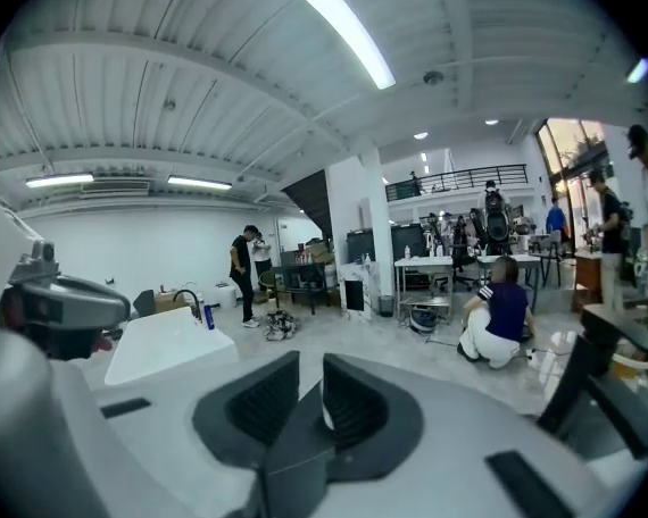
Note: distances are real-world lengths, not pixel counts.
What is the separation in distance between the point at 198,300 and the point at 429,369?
1.988 meters

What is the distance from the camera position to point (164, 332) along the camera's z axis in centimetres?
96.0

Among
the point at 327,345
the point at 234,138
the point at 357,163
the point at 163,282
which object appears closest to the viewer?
the point at 327,345

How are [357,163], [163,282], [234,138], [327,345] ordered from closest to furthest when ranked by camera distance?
[327,345]
[234,138]
[163,282]
[357,163]

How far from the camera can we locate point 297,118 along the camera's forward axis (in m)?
1.746

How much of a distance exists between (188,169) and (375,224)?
10.694 ft

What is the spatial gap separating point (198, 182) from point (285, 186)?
1790 millimetres

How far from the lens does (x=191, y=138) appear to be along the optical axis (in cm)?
169.7

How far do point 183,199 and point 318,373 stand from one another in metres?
3.848

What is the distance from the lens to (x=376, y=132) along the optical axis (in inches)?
88.33

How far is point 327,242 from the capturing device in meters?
4.817

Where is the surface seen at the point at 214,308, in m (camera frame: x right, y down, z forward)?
(-2.540, 1.126, 3.441)

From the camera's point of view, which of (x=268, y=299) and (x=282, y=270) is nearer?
(x=282, y=270)

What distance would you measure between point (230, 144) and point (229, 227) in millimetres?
2215

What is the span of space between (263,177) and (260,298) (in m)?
2.643

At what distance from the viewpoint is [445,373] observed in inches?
42.01

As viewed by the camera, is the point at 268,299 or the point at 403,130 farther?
the point at 268,299

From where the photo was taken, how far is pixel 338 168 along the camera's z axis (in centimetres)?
325.6

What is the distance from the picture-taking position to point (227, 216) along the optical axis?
3868 mm

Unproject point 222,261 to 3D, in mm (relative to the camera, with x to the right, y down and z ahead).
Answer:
(-2432, 45, 3725)

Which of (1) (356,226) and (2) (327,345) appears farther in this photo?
(1) (356,226)

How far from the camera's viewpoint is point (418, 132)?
6.455 feet

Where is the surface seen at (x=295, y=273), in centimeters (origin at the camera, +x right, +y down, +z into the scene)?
(-53.0, 25.8, 308.8)
